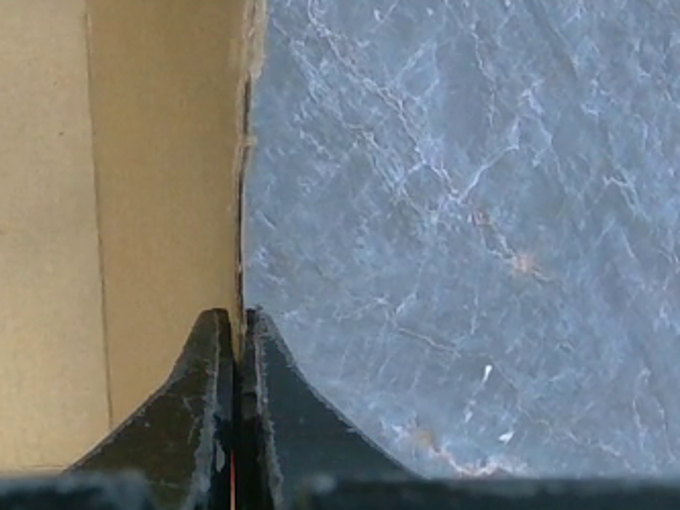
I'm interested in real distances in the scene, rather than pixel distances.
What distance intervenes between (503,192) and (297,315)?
125 mm

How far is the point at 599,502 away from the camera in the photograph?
0.116 feet

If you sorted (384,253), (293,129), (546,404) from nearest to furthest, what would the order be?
1. (293,129)
2. (384,253)
3. (546,404)

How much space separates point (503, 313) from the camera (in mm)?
410

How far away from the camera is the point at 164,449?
8.4 cm

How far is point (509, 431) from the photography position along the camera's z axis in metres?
0.439

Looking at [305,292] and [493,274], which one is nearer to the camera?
[305,292]

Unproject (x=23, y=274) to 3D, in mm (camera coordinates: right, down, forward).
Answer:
(-98, 6, 239)

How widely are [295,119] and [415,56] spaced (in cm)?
6.5

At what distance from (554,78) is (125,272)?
24.3cm

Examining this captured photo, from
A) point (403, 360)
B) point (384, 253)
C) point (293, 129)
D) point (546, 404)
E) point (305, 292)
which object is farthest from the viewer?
point (546, 404)

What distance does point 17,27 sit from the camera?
220 millimetres

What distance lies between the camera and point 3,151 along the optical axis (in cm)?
22.6

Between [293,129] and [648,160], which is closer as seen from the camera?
[293,129]

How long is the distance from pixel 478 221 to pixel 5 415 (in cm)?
22.8

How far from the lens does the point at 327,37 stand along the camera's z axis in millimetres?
301

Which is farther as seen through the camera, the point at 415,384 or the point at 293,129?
the point at 415,384

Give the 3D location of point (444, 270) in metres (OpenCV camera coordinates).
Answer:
(0.047, 0.007, 0.374)

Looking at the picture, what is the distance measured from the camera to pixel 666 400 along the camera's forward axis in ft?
1.787

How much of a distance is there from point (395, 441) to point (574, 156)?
169 millimetres

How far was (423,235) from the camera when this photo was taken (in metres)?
0.360

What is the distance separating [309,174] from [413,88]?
61mm

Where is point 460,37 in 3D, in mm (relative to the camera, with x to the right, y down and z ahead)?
(51, -93, 345)
